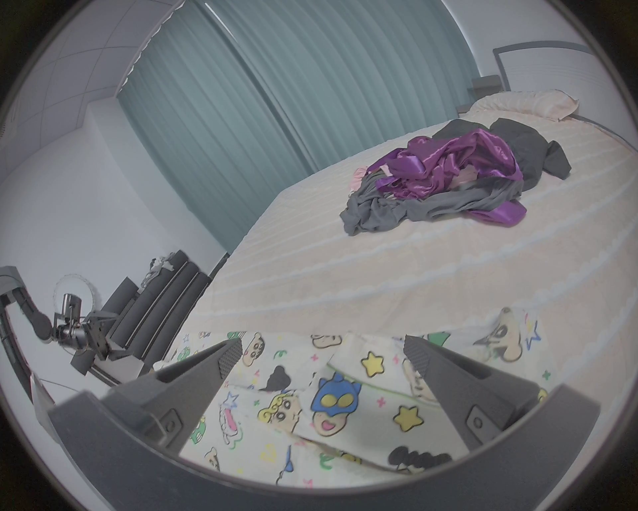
<question>What's the z-distance of point 368,239 from the camera?
A: 15.9 cm
B: 29.9 cm
C: 56.5 cm
D: 8.4 cm</question>
<answer>B</answer>
<question>Depth to point 235,188, please.
A: 101.0 cm
B: 164.1 cm
C: 62.1 cm</question>
<answer>B</answer>
<question>Along the viewing direction, how far away is point 357,182?
A: 23.6 cm
B: 48.4 cm
C: 98.9 cm</question>
<answer>B</answer>
<question>Determine the distance from point 274,352 to point 476,241.
A: 30.3 cm
B: 19.4 cm</question>
<answer>A</answer>
<question>What distance separates point 476,241 from the camera?
A: 29.2 cm
B: 78.1 cm
C: 17.9 cm
D: 47.8 cm</question>
<answer>C</answer>
<question>In three-dimensional space, how far apart are point 357,182 and point 198,184?
A: 330.8 cm
B: 193.4 cm
C: 565.8 cm
D: 968.0 cm</question>
<answer>B</answer>
<question>Who's closer to the camera, point 297,157 or point 198,184?
A: point 198,184
B: point 297,157</question>
<answer>B</answer>
<question>What distance is point 274,352 from the camera at?
A: 34.9 cm
B: 20.2 cm</question>
<answer>B</answer>
